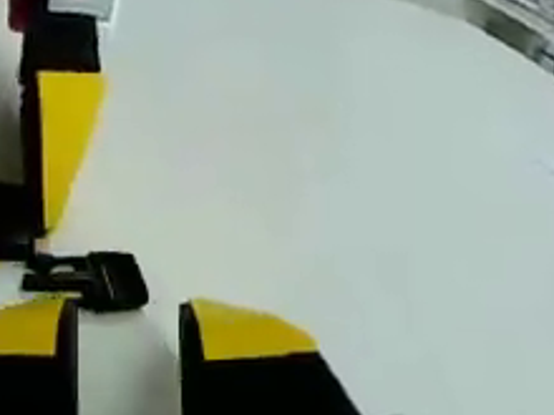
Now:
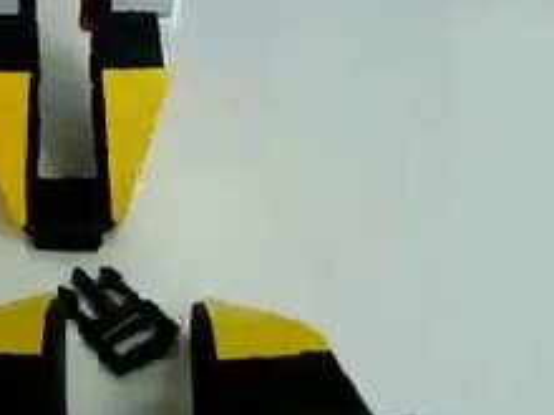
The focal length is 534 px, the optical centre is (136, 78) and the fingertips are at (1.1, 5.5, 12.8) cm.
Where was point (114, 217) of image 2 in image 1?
[46, 225]
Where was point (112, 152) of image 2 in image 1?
[46, 158]
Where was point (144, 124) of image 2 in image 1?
[80, 131]
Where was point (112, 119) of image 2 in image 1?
[46, 124]
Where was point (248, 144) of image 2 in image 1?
[177, 145]
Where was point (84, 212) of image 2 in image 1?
[14, 219]
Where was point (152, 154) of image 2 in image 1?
[87, 162]
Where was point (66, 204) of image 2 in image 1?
out of view
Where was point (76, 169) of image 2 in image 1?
[3, 174]
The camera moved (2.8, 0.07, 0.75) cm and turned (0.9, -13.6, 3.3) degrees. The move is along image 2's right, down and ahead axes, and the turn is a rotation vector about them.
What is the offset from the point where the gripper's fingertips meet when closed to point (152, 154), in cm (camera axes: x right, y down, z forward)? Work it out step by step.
Match in image 1: (87, 162)
Lens distortion: small
Corrected for the turn = (87, 162) rotated by (-0.9, 13.6, -3.3) degrees = (220, 170)
Disparity in x = 220 − 152 = 68 px
Pixels from centre = 220 − 136 = 84 px
Depth = (focal length × move right − pixels from centre × move ahead) ÷ disparity = (534 × 2.8 − 84 × 0.75) ÷ 68 = (1495.2 − 63) ÷ 68 = 1432.2 ÷ 68 = 21.1 cm
Right of the camera = (x − centre x) × depth ÷ focal length = (152 − 136) × 21.1 ÷ 534 = 0.6 cm
Down from the camera = (y − centre y) × depth ÷ focal length = (154 − 78) × 21.1 ÷ 534 = 3.0 cm
From the fingertips = (right, down, depth) − fingertips = (0.6, 3.0, 21.1) − (1.1, 5.5, 12.8) = (-0.5, -2.5, 8.3) cm
Between the fingers? no
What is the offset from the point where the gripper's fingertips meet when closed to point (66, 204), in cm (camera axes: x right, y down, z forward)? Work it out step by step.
Match in image 1: out of view, so can't triangulate
Depth by eye ≈ 17.8 cm
Right of the camera = (x − centre x) × depth ÷ focal length = (66 − 136) × 17.8 ÷ 534 = -2.3 cm
Down from the camera = (y − centre y) × depth ÷ focal length = (204 − 78) × 17.8 ÷ 534 = 4.2 cm
From the fingertips = (right, down, depth) − fingertips = (-2.3, 4.2, 17.8) − (1.1, 5.5, 12.8) = (-3.4, -1.3, 5.0) cm
Between the fingers? no
